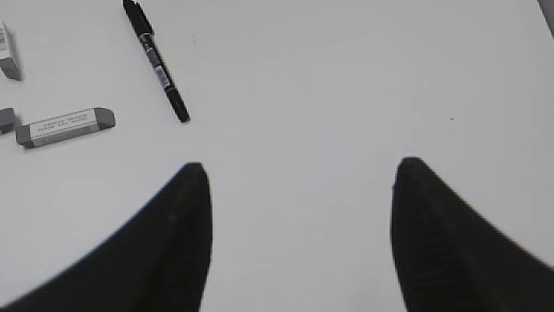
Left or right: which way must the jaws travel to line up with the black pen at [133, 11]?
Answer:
Left
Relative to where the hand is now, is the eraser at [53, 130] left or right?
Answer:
Left
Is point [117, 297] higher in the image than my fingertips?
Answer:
No
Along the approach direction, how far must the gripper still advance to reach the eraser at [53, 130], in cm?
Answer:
23.3 cm
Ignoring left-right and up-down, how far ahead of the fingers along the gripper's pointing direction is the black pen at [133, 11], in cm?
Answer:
34.2 cm
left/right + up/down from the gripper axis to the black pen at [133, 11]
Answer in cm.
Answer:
14.0 cm left, 5.2 cm down
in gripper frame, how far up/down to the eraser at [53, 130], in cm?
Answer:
10.8 cm down
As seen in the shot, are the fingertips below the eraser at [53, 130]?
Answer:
Yes
